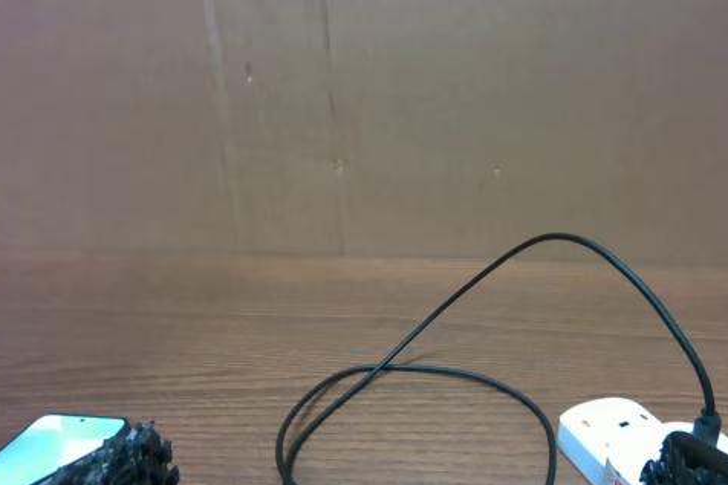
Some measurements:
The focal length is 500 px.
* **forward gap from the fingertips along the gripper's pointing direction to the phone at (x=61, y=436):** 8 in
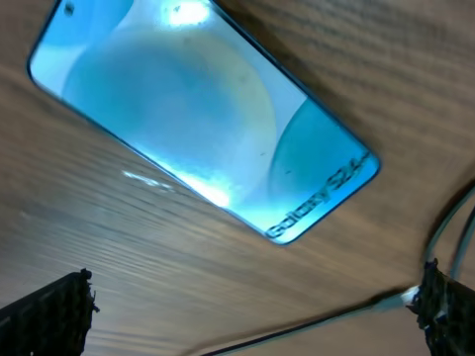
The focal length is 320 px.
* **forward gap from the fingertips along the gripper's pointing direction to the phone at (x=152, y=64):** 3 in
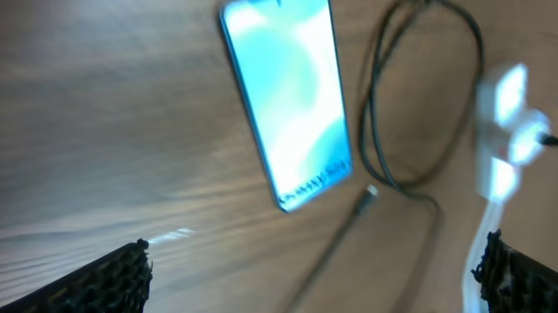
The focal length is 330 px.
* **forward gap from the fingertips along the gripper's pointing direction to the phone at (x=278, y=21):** 5 in
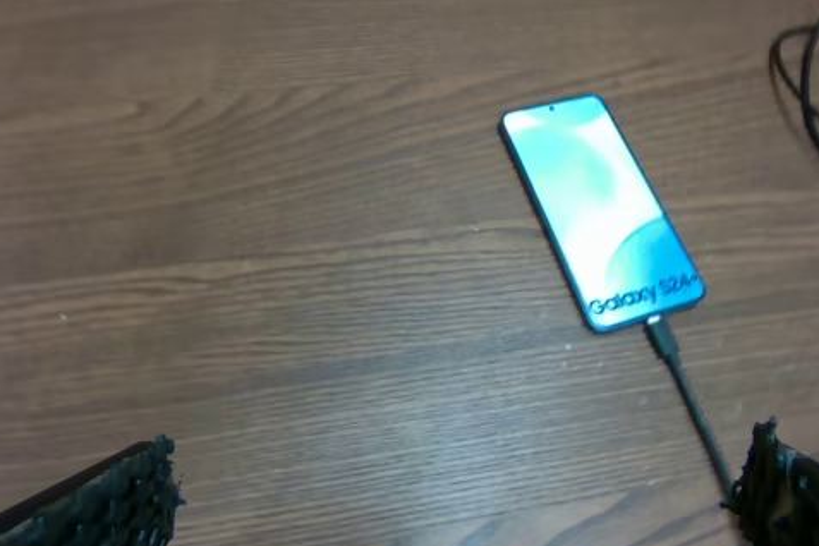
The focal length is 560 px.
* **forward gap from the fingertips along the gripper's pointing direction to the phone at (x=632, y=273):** 9 in
